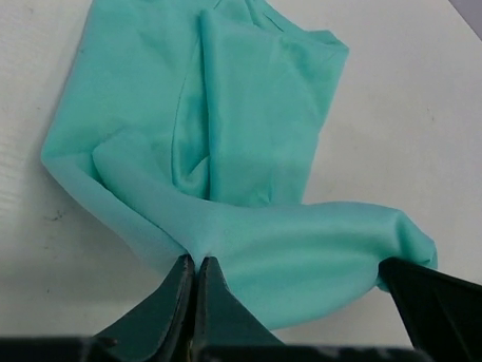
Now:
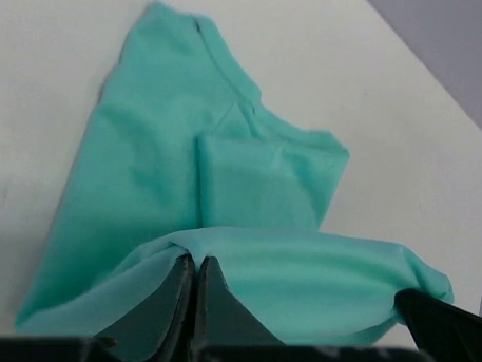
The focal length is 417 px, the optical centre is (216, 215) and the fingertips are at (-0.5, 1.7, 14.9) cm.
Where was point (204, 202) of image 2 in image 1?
[208, 77]
